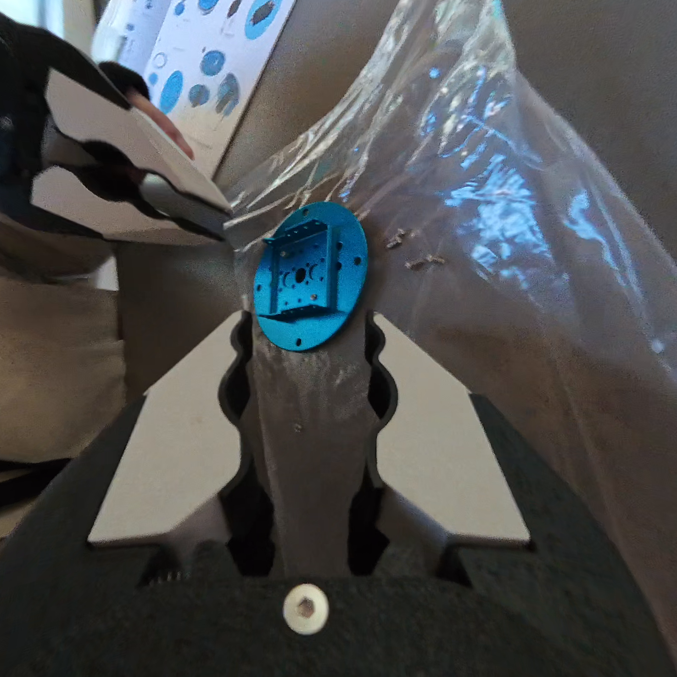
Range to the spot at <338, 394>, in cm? It's roughly 17.6 cm from the lens.
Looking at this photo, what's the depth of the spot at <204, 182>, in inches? I'd estimate 7.7 in.
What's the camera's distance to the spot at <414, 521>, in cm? The spot at <414, 521> sits about 6.6 cm away.
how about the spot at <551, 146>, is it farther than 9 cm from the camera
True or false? true
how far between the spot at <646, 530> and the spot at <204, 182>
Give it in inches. Just about 8.9 in.
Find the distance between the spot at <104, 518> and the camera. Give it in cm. The spot at <104, 518> sits about 6.1 cm away.
